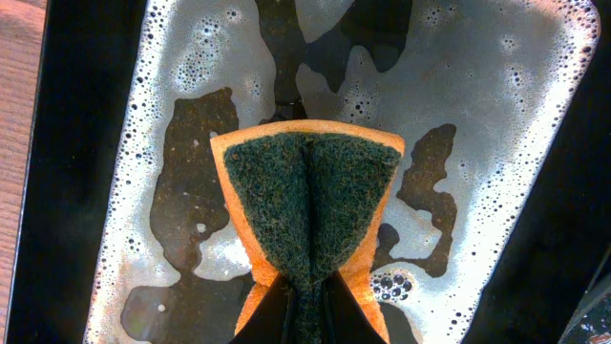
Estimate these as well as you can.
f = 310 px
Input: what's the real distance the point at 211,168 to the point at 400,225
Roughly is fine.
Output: Estimated: 87 millimeters.
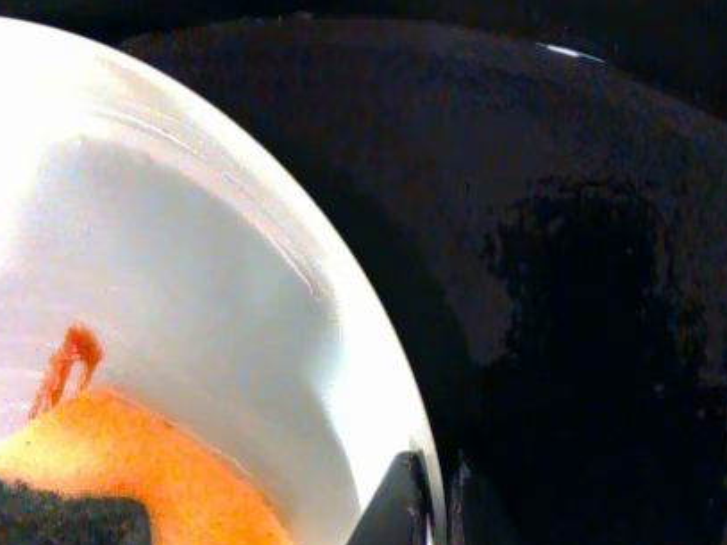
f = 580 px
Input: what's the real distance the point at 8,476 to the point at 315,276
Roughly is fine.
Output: Estimated: 82 millimeters.
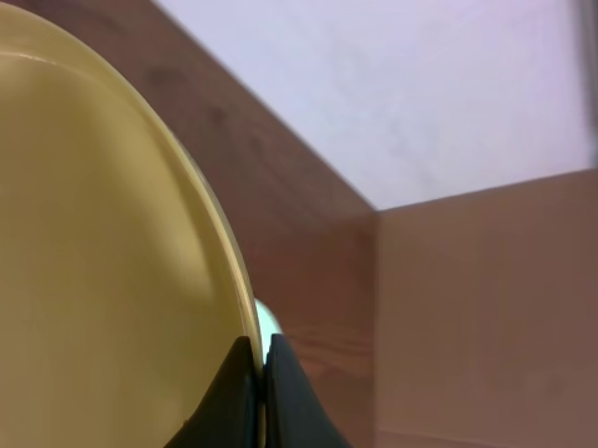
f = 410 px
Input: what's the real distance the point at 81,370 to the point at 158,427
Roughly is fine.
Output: Estimated: 29 millimeters.
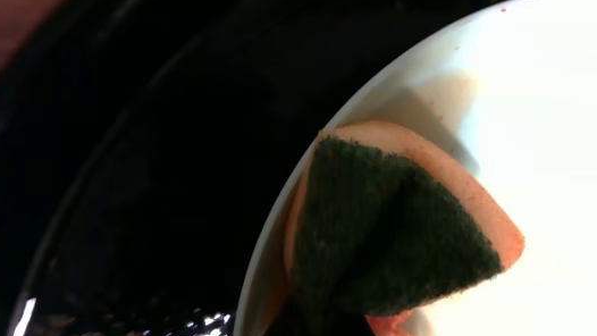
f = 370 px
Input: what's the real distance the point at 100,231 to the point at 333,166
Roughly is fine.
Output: Estimated: 55 millimeters.
